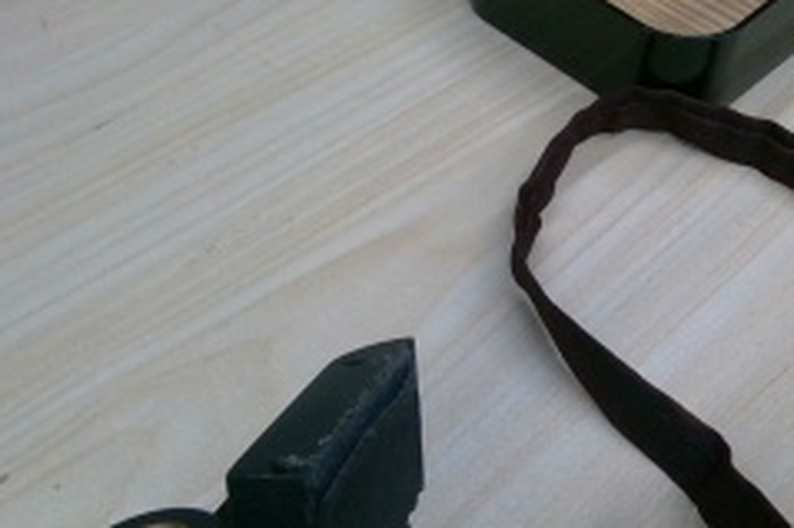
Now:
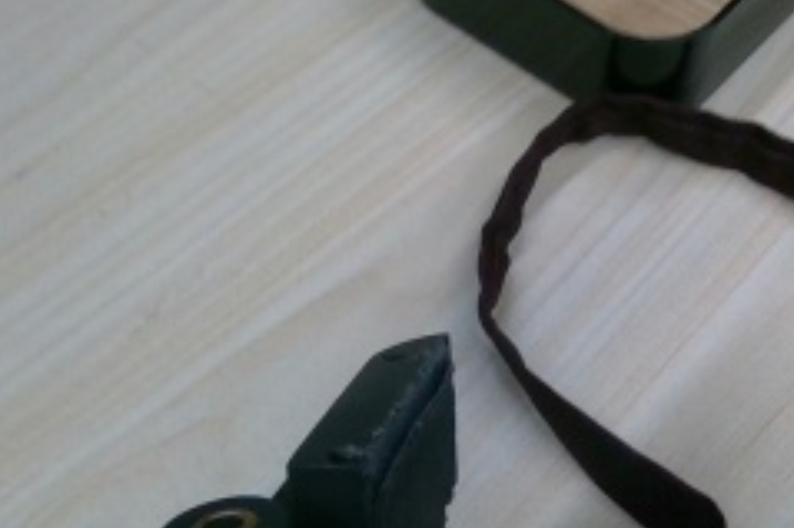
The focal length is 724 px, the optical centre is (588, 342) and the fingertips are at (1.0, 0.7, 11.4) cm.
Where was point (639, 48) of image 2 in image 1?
[671, 48]
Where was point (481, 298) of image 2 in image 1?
[515, 251]
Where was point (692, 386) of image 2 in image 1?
[703, 344]
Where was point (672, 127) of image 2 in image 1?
[695, 123]
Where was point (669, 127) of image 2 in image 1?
[692, 123]
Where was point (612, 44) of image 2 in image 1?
[648, 41]
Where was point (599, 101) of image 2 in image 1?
[631, 93]
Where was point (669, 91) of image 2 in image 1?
[695, 91]
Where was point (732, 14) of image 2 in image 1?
[756, 25]
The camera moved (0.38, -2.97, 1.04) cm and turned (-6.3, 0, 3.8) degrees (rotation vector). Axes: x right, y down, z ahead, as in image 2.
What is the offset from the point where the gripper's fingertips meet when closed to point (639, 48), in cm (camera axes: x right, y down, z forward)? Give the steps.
In image 1: (671, 48)
Lens distortion: small
With the camera's turn undone = (671, 48) rotated by (6.3, 0, -3.8) degrees = (652, -55)
Shift in y = -55 − 48 = -103 px
Pixels from centre = -55 − 342 = -397 px
Depth = (focal length × move down − pixels from centre × move ahead) ÷ shift = (724 × (-2.97) − (-397) × 1.04) ÷ (-103) = (-2150.28 − (-412.88)) ÷ (-103) = -1737.4 ÷ (-103) = 16.9 cm
Right of the camera = (x − centre x) × depth ÷ focal length = (639 − 588) × 16.9 ÷ 724 = 1.2 cm
Down from the camera = (y − centre y) × depth ÷ focal length = (48 − 342) × 16.9 ÷ 724 = -6.9 cm
From the fingertips = (right, down, depth) − fingertips = (1.2, -6.9, 16.9) − (1.0, 0.7, 11.4) = (0.2, -7.6, 5.5) cm
Is that point where the fingertips would close? no
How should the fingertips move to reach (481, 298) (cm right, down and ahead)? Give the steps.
In image 1: (515, 251)
Lens distortion: small
With the camera's turn undone = (515, 251) rotated by (6.3, 0, -3.8) degrees = (505, 174)
Shift in y = 174 − 298 = -124 px
Pixels from centre = 174 − 342 = -168 px
Depth = (focal length × move down − pixels from centre × move ahead) ÷ shift = (724 × (-2.97) − (-168) × 1.04) ÷ (-124) = (-2150.28 − (-174.72)) ÷ (-124) = -1975.56 ÷ (-124) = 15.9 cm
Right of the camera = (x − centre x) × depth ÷ focal length = (481 − 588) × 15.9 ÷ 724 = -2.3 cm
Down from the camera = (y − centre y) × depth ÷ focal length = (298 − 342) × 15.9 ÷ 724 = -1.0 cm
From the fingertips = (right, down, depth) − fingertips = (-2.3, -1.0, 15.9) − (1.0, 0.7, 11.4) = (-3.3, -1.7, 4.5) cm
Is that point where the fingertips would close? no
